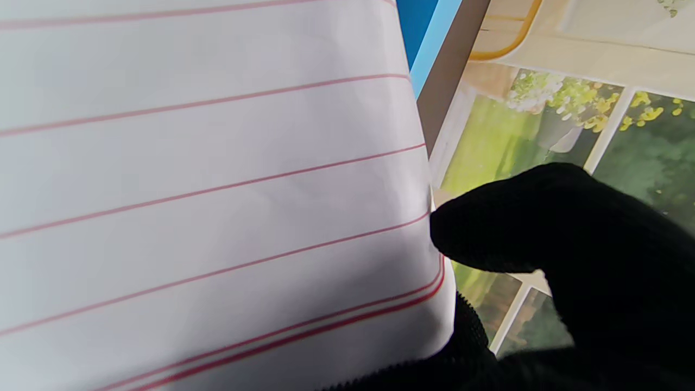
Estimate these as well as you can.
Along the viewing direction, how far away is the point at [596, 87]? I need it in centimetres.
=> 36.5 cm
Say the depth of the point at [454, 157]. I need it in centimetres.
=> 47.4 cm
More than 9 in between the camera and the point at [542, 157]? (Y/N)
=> Y
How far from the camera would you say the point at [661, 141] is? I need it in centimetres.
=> 33.7 cm
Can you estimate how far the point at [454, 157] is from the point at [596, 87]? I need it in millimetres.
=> 193 mm
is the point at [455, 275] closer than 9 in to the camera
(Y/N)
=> N
